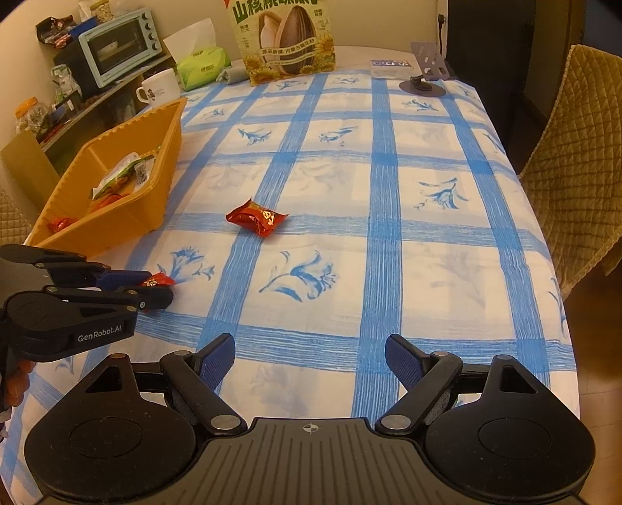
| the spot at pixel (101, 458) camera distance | 3.7 centimeters. |
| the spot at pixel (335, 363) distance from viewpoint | 18.3 centimeters. |
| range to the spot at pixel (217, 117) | 43.6 centimeters. |
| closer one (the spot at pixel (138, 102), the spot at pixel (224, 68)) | The spot at pixel (224, 68). |
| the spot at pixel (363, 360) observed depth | 18.2 centimeters. |
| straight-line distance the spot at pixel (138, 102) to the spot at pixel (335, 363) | 141.8 centimeters. |
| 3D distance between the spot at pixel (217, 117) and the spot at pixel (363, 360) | 45.4 centimeters. |
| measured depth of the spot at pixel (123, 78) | 85.6 centimeters. |
